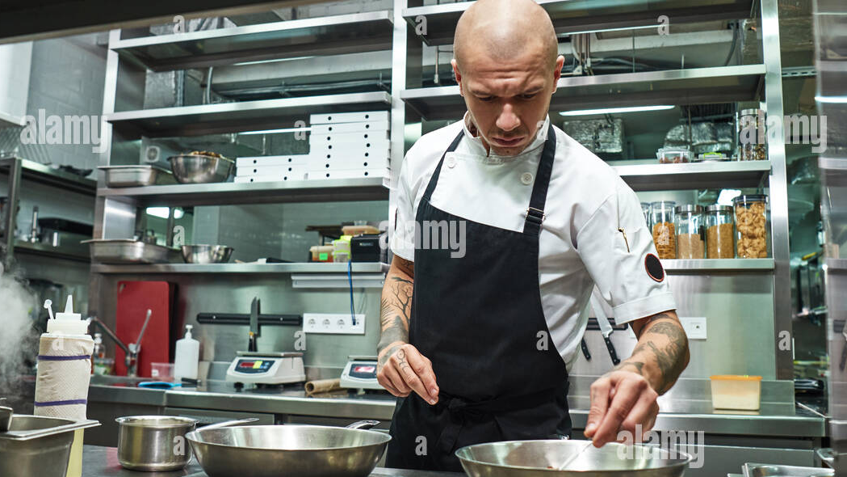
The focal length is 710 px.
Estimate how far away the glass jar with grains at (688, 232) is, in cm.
317.2
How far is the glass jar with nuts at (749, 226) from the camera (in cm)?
308.4
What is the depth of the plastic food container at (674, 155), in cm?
318.0
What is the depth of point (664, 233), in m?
3.195
